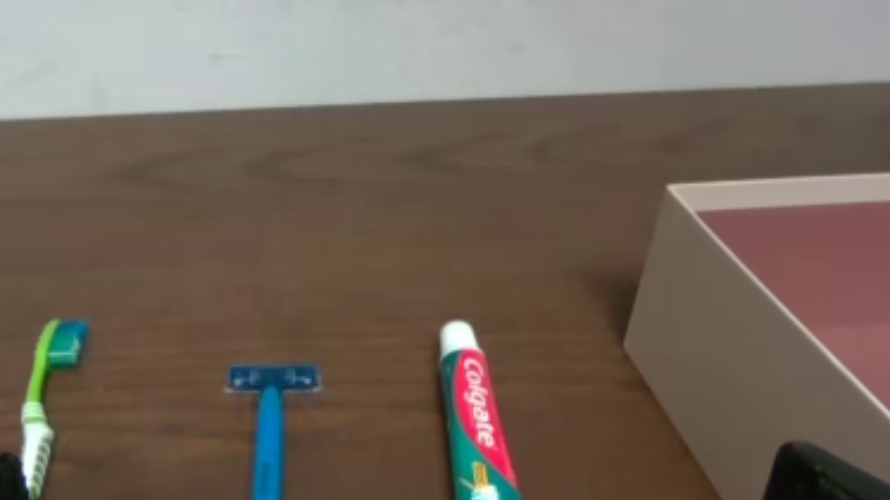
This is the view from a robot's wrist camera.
Question: Suppose I mirror this picture across its horizontal axis. Would the toothbrush at (36, 446) then appear on the left or right?
Answer: left

Question: If this photo were printed as a transparency, would the toothbrush at (36, 446) appear on the left or right when viewed face-up?
Answer: left

Question: Which of the gripper's sides, right or left, faces the razor at (260, 477) from the wrist camera's view?
Answer: left

Question: Suppose the razor at (260, 477) was the goal and the gripper had been traveling to the left as the camera sees it. Has it stopped short or overshot?
Answer: stopped short

